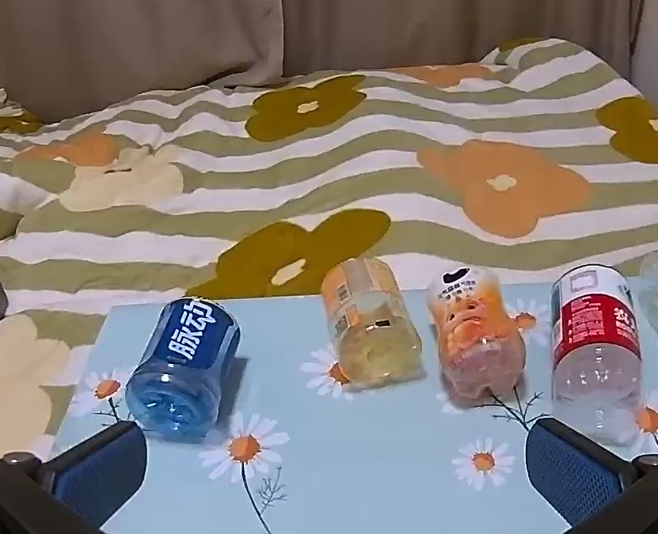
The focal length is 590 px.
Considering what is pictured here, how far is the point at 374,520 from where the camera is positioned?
1.112 feet

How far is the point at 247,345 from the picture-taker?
18.53 inches

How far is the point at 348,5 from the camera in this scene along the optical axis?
1.424 metres

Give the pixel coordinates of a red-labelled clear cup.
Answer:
(595,349)

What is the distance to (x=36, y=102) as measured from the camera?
1530mm

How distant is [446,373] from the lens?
1.288 ft

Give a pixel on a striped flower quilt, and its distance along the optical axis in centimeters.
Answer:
[317, 155], 106.7 centimeters

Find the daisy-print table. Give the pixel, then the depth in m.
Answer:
(380, 479), 0.363 m

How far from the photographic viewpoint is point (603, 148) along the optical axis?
1.021m

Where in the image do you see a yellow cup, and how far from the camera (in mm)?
(370, 325), 396 mm

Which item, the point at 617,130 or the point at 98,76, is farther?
the point at 98,76

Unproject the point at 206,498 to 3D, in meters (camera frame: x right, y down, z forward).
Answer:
(-0.081, 0.150, 0.360)

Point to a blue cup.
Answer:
(186, 369)

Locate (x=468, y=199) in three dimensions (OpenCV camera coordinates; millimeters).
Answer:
(220, -107, 917)

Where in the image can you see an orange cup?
(477,337)

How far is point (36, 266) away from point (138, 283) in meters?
0.220

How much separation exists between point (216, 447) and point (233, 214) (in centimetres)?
62.3

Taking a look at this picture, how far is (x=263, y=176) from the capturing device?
1063 mm

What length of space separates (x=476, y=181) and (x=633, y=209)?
266 millimetres

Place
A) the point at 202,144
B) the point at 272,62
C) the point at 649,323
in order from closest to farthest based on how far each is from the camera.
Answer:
1. the point at 649,323
2. the point at 202,144
3. the point at 272,62

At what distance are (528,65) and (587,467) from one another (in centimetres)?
139.4

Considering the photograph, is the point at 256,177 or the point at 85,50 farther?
the point at 85,50

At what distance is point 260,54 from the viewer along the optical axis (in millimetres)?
1371
